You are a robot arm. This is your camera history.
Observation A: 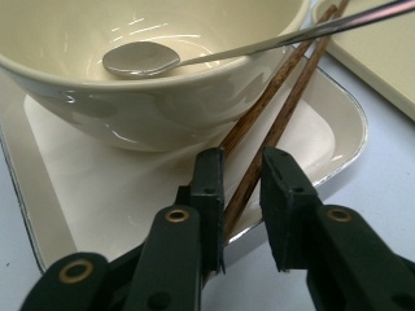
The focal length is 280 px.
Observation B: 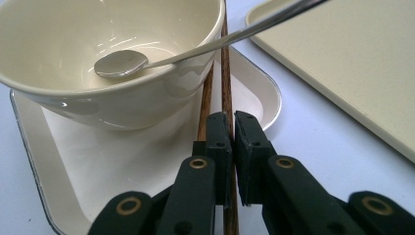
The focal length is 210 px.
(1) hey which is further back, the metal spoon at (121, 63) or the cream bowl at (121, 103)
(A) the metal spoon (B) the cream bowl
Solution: A
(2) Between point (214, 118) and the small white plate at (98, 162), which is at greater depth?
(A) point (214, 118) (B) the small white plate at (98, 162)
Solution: B
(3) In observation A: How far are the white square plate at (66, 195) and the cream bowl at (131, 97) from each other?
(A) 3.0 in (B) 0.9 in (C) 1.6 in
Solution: A
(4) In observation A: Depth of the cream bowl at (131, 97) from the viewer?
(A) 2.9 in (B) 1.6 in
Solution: A
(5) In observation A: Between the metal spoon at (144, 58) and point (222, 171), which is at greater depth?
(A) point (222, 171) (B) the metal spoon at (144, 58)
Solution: B
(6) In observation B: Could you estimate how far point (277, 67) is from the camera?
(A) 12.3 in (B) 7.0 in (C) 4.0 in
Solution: B
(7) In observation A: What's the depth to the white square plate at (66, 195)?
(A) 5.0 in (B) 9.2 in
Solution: A
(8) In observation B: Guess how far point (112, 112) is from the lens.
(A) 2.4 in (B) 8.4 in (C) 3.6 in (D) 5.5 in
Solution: C
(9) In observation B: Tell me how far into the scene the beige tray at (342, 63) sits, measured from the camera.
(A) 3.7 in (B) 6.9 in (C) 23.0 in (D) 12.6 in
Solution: B
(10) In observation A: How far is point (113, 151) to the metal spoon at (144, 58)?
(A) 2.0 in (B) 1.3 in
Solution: A
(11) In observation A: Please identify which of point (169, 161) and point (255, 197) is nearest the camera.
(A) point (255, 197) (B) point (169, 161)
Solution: A
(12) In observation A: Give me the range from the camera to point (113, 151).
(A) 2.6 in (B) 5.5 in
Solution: B
